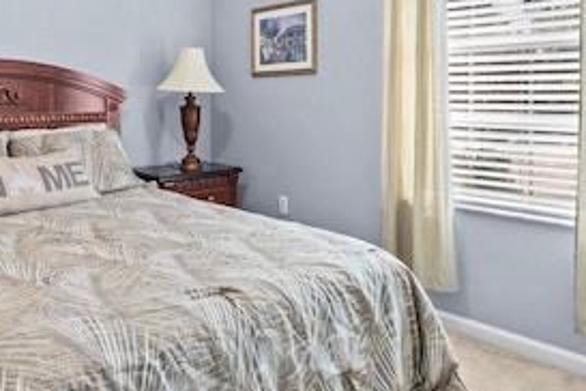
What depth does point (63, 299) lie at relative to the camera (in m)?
1.54

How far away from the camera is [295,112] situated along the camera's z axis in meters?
3.78

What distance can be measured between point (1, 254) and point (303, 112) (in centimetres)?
219

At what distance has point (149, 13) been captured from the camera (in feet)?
12.5

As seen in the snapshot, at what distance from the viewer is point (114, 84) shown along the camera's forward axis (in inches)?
142

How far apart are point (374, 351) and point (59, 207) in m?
1.47

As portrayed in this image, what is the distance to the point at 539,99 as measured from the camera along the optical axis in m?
2.80

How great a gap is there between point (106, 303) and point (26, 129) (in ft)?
6.59

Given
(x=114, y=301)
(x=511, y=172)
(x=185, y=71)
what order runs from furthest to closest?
(x=185, y=71) → (x=511, y=172) → (x=114, y=301)

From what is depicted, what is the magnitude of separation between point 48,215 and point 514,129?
83.1 inches

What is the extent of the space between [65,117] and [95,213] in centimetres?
113

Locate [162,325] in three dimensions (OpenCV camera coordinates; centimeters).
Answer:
(-32, 30, 148)

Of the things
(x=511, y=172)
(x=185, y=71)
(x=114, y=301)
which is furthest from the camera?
(x=185, y=71)

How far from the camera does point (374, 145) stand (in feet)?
11.2

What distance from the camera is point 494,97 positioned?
2952 millimetres

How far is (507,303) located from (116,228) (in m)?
1.84

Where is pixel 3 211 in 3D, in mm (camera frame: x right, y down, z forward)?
(-1225, 68, 2432)

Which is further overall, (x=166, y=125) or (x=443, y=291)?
(x=166, y=125)

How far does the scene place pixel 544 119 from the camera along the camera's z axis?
281cm

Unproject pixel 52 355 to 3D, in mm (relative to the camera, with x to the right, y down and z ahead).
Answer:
(-512, 330, 1281)

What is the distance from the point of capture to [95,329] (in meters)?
1.40

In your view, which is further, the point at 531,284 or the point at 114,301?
the point at 531,284

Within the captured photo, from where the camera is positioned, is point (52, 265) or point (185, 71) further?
point (185, 71)
